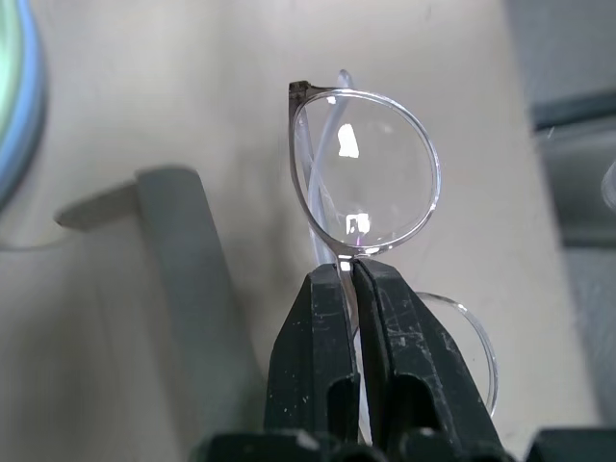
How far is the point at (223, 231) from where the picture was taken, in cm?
about 14.1 cm

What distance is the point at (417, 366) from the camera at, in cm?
about 6.3 cm

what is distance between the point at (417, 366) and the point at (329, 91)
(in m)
about 0.094 m

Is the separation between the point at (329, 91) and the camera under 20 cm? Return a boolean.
true

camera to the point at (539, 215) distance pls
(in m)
about 0.138 m

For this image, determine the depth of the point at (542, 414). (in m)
about 0.127 m

